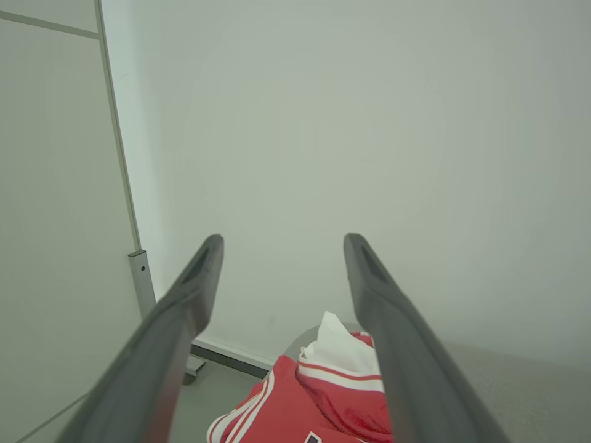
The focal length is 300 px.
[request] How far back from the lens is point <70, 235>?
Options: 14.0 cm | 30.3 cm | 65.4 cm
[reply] 65.4 cm
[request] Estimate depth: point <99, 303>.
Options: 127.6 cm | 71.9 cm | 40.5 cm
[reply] 71.9 cm
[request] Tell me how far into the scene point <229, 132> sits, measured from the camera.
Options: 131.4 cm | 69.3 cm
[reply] 69.3 cm
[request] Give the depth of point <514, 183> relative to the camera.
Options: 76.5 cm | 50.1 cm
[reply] 50.1 cm
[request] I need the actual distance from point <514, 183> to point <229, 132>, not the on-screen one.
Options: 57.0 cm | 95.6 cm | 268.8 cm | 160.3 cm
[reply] 57.0 cm
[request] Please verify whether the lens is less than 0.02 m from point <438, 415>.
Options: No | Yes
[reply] No
